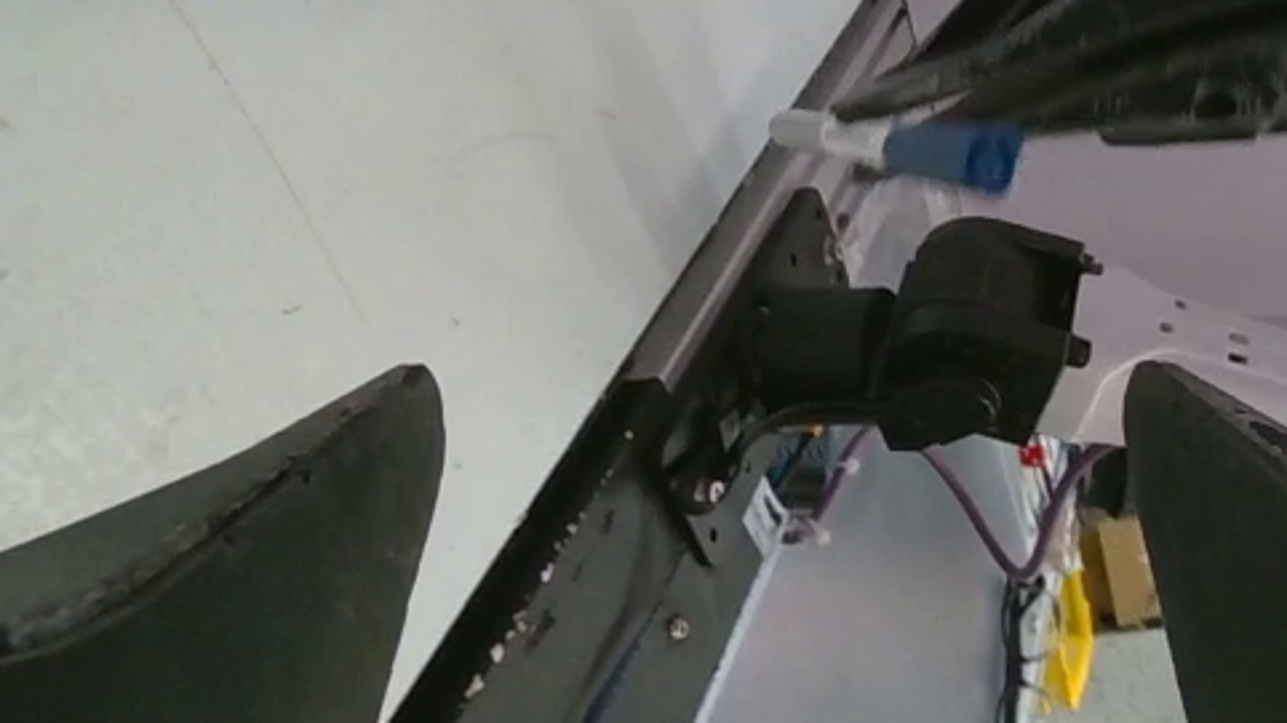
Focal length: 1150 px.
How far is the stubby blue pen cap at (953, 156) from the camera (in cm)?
24.2
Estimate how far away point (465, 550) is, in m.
0.366
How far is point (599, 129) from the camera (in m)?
0.445
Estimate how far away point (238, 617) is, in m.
0.093
